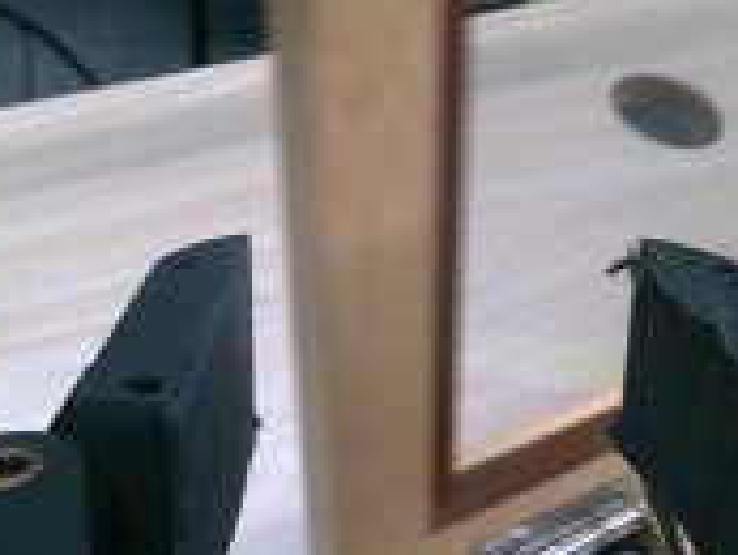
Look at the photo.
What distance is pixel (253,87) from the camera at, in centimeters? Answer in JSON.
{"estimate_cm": 36.5}
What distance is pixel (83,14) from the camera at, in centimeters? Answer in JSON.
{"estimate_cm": 138.8}
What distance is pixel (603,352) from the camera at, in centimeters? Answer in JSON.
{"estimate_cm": 17.4}
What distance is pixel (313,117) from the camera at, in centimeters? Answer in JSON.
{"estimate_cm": 11.2}
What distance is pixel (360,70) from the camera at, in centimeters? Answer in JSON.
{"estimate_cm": 11.0}
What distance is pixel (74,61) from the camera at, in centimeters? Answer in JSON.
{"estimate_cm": 131.1}
